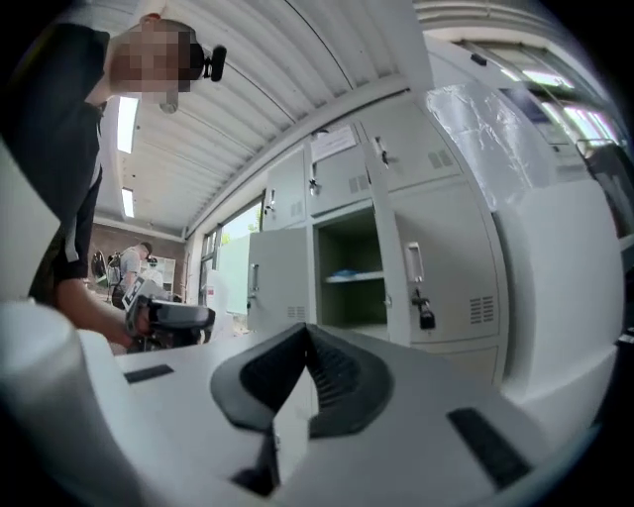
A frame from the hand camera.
> does the padlock near <426, 320> sit further than 400 mm away from the lens
Don't guess: give "N/A" if it isn't shown.
No.
